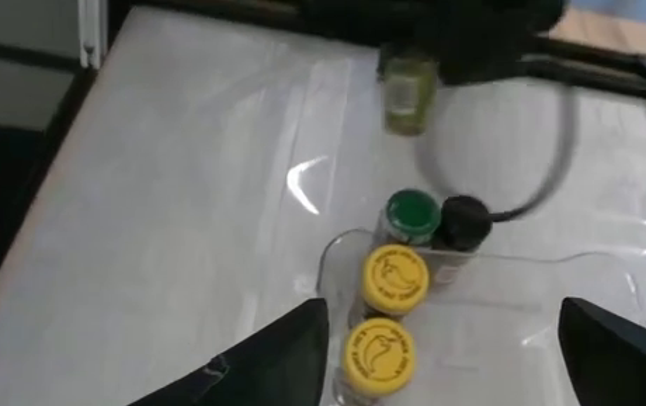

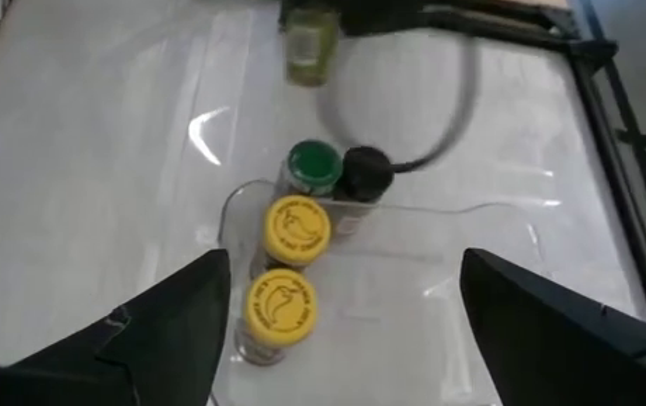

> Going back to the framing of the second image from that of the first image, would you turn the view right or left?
right
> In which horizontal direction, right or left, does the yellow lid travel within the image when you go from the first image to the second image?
left
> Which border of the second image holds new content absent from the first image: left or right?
right
